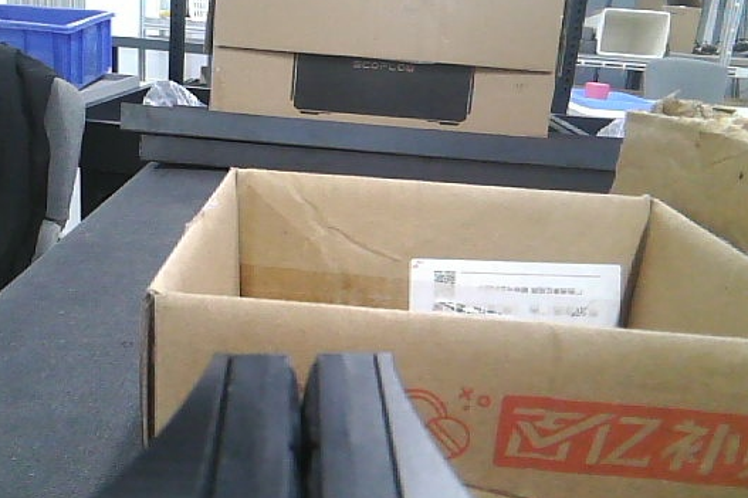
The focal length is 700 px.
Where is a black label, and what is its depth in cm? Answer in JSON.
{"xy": [328, 83], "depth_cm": 101.4}
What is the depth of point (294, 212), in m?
0.367
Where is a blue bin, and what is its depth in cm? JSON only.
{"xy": [88, 50], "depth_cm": 181.6}
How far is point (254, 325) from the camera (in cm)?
21.6
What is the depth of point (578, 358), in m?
0.212
